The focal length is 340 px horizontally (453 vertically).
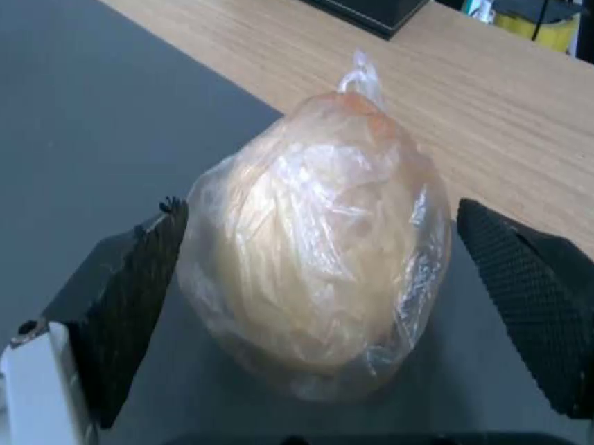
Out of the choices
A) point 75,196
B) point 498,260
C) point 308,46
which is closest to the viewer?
point 498,260

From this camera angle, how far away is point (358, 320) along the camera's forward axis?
10.1 cm

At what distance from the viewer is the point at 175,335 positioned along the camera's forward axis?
0.411 feet

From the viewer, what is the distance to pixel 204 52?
0.235 meters

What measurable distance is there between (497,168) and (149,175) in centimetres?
19.1

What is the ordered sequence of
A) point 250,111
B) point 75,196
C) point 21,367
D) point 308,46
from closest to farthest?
point 21,367
point 75,196
point 250,111
point 308,46

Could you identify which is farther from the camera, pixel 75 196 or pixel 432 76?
pixel 432 76

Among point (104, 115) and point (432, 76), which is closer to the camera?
point (104, 115)

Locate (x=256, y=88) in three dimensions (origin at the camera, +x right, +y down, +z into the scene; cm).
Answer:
(-2.7, -6.5, 21.7)

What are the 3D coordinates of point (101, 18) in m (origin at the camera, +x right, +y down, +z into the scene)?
(-0.146, -0.114, 0.248)

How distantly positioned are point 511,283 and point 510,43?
0.261 m

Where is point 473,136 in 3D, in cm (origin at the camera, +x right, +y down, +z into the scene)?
(11.0, -4.0, 20.8)

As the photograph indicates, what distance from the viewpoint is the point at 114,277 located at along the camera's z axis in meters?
0.085

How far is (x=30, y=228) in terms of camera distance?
145mm

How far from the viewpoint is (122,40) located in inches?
9.20

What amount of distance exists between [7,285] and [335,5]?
275 mm

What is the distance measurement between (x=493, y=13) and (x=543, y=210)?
0.541 m

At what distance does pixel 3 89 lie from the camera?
19.4 centimetres

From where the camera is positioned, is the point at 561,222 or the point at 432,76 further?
the point at 432,76

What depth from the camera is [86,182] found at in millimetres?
162

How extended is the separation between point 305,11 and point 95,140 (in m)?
0.188

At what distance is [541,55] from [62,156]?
35.4cm

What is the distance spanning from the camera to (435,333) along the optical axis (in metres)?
0.133
